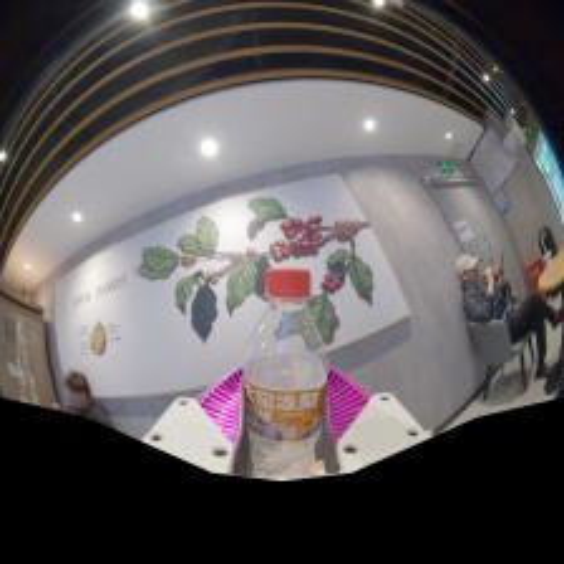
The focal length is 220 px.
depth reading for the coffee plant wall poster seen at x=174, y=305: 130.0 cm
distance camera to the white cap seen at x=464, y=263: 130.6 cm
